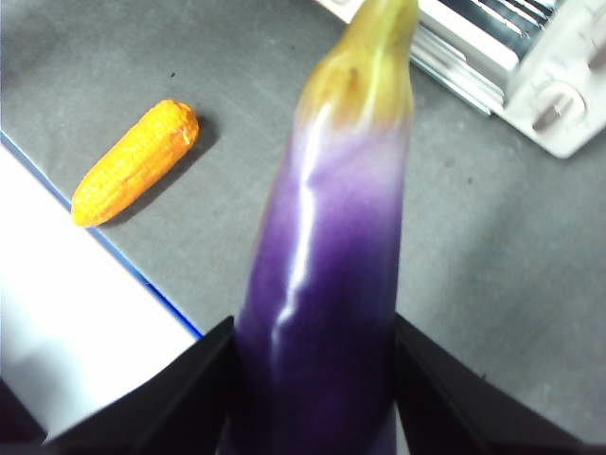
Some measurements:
- whether point 169,351 is farther from the viewer than point 308,282
- Yes.
- whether point 401,321 is farther from the viewer than point 427,59
- No.
- Looking at this photo, what's the depth of point 160,298?
- 36.1cm.
- How far away does point 449,173 sit from the point where this was shot?
- 38.6cm.
- What's the camera's distance to point 56,196?
- 38.7cm.
